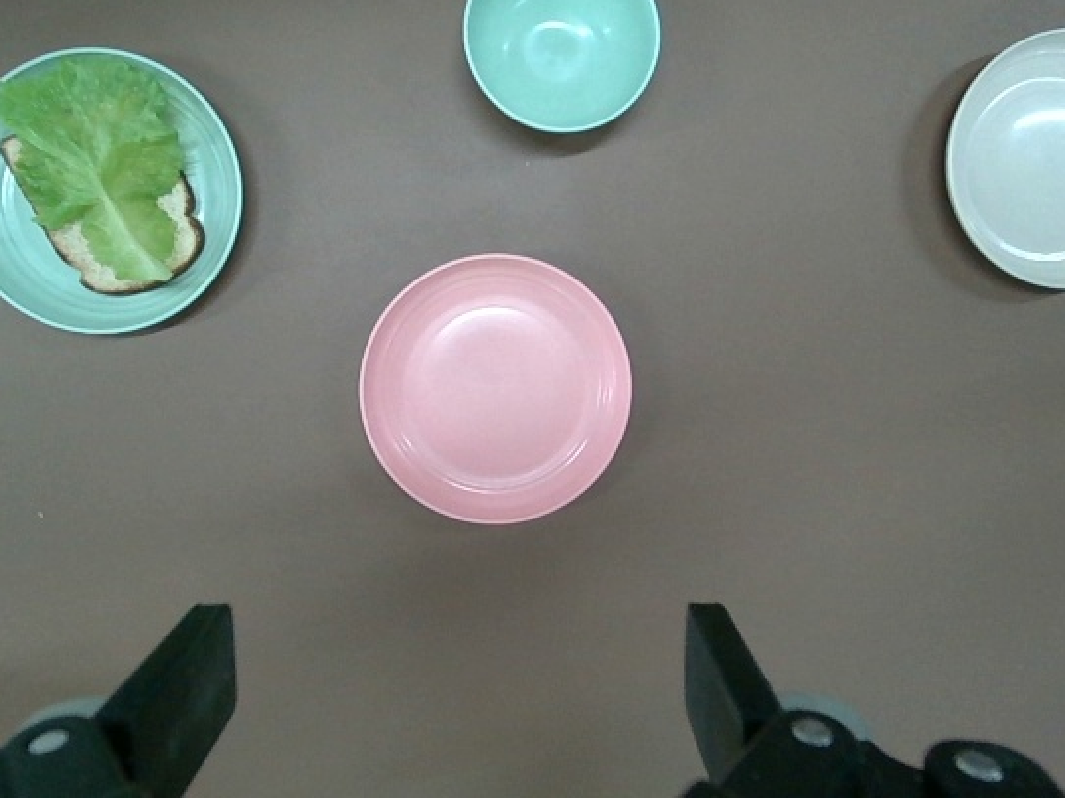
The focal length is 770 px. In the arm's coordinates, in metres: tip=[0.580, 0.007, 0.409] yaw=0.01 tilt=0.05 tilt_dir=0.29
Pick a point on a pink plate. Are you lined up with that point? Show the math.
Pink plate: pixel (496, 368)
Spot straight below the gripper: (468, 376)
Error right in the picture ≈ 0.021 m
Error up in the picture ≈ 0.006 m
Picture right, in the arm's axes = (cos(yaw), sin(yaw)) = (cos(0.01), sin(0.01)) = (1.000, 0.010)
Picture up, in the arm's axes = (-sin(yaw), cos(yaw)) = (-0.010, 1.000)
Move = error right × picture right + error up × picture up = 0.021 × (1.000, 0.010) + 0.006 × (-0.010, 1.000) = (0.021, 0.006) m
Target = tip + move = (0.580, 0.007) + (0.021, 0.006) = (0.601, 0.013) m
Distance to move = √(0.021² + 0.006²) = 0.022 m
Lined up (within 0.02 m)? 0.022 ≥ 0.02, so no
